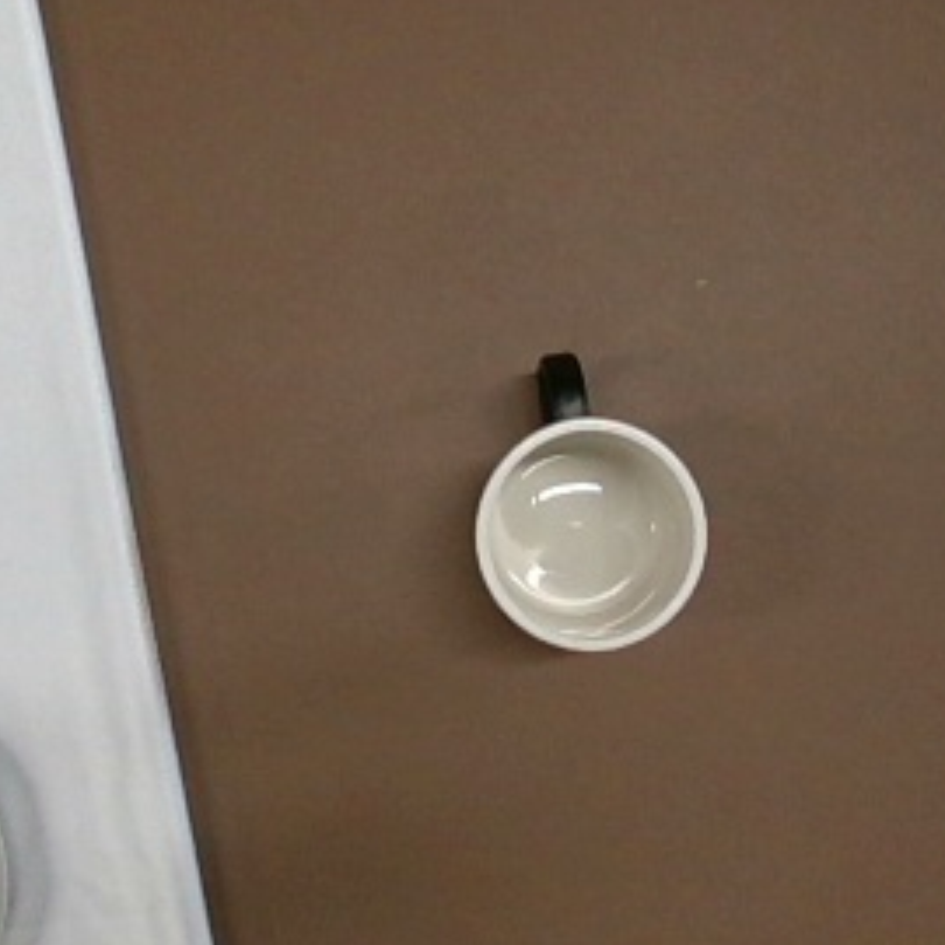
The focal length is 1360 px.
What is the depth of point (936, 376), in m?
0.637
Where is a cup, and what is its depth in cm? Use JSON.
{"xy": [589, 516], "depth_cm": 63.8}
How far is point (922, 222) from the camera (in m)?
0.635
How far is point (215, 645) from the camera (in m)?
0.648
